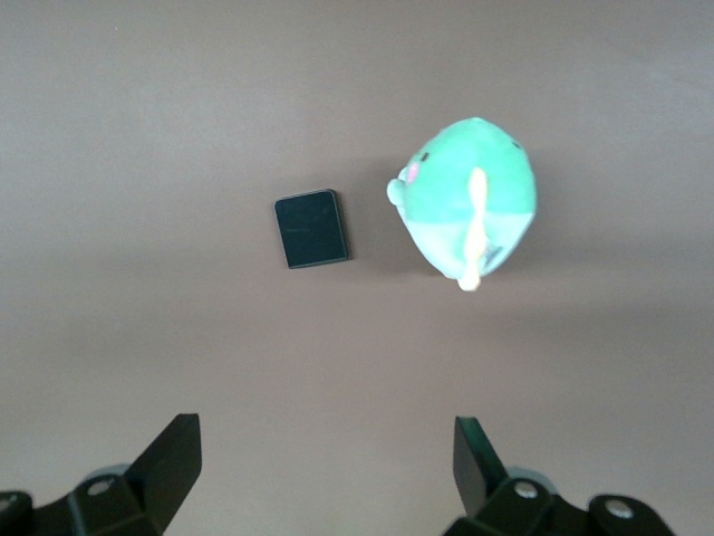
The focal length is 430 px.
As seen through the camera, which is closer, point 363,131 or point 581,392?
point 363,131

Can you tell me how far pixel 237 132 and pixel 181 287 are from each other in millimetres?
209

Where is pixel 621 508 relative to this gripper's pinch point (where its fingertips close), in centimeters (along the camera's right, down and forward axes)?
(6.9, -0.7, -6.9)

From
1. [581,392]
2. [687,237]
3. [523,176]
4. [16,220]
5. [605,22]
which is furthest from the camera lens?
[16,220]

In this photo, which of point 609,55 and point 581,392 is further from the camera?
point 581,392

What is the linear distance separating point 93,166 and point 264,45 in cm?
26.1

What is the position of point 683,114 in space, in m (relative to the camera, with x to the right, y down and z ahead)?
(0.332, -0.159, 0.439)

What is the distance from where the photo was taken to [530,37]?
0.439m

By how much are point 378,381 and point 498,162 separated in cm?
33.5

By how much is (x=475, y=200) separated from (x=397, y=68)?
23.0 centimetres

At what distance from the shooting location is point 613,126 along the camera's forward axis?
0.449m

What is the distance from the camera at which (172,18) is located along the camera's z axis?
1.562 ft

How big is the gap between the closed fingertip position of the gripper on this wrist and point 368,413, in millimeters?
421

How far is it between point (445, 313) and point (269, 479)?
1.144 ft

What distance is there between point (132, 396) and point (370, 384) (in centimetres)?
34.0

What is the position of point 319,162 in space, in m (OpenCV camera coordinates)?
(-0.046, -0.123, 0.495)

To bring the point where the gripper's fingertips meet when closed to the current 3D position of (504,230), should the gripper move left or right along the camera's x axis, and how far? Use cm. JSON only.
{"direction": "right", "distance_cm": 11.8}

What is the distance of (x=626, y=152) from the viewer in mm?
454

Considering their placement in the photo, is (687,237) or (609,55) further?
(687,237)

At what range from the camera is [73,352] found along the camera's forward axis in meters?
0.596

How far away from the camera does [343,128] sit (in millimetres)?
483

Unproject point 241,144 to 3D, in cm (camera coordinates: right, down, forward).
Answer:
(-13.8, -14.5, 50.1)

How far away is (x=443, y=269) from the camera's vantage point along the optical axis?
348mm

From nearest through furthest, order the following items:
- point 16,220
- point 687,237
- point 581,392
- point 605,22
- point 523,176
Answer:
point 523,176 → point 605,22 → point 687,237 → point 581,392 → point 16,220

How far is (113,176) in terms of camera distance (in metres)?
0.528

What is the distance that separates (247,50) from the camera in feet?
1.558

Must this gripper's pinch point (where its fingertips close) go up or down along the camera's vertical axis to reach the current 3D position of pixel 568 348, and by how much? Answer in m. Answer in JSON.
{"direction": "down", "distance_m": 0.035}
